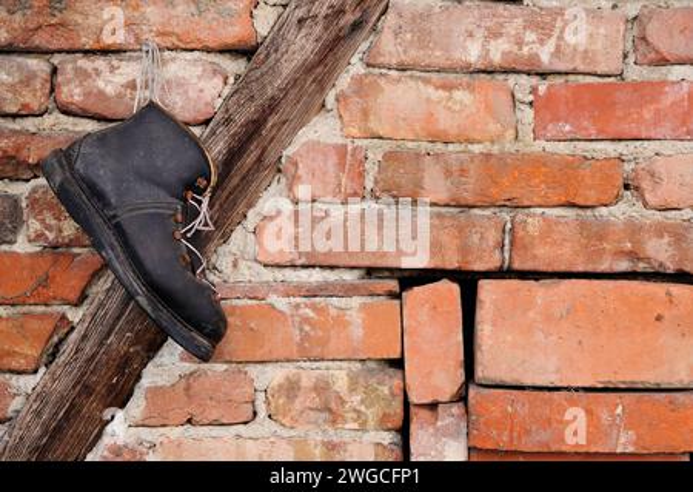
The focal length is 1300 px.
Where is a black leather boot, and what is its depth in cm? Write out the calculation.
Pixel: (147, 216)
Opposite edges: (110, 127), (208, 358)
Size in the image = √((208 - 110)² + (358 - 127)²) = 251 px
True size ≈ 24.7 cm
Distance from the camera = focal length · true size / size in the image = 1300 · 24.7 / 251 = 127.9 cm
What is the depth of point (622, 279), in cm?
138.0
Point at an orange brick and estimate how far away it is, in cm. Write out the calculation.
Pixel: (274, 449)
Opposite edges: (154, 449), (401, 452)
Size in the image = √((401 - 154)² + (452 - 449)²) = 247 px
True size ≈ 26.4 cm
Distance from the camera = focal length · true size / size in the image = 1300 · 26.4 / 247 = 138.9 cm
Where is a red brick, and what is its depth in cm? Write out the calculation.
Pixel: (499, 179)
Opposite edges: (376, 176), (622, 182)
Size in the image = √((622 - 376)² + (182 - 176)²) = 246 px
True size ≈ 26.0 cm
Distance from the camera = focal length · true size / size in the image = 1300 · 26.0 / 246 = 137.4 cm
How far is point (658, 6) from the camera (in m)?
1.37
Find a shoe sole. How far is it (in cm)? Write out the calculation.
Pixel: (117, 255)
Opposite edges: (45, 159), (202, 360)
Size in the image = √((202 - 45)² + (360 - 159)²) = 255 px
True size ≈ 24.8 cm
Distance from the camera = focal length · true size / size in the image = 1300 · 24.8 / 255 = 126.4 cm
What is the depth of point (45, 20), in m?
1.37
